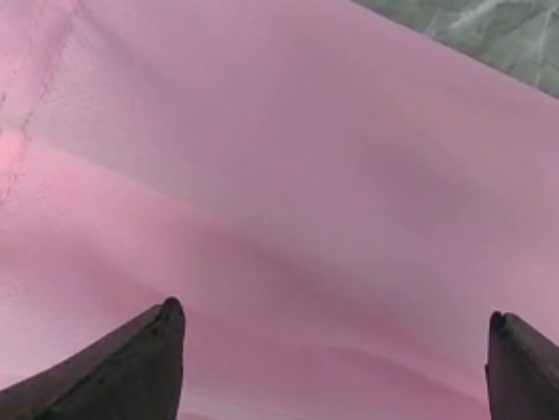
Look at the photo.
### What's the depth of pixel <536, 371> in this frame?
Its depth is about 10.7 centimeters.

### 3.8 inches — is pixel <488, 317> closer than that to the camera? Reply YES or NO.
NO

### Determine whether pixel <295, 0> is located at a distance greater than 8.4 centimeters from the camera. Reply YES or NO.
YES

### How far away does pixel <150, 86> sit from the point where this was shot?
About 19.6 centimeters from the camera.

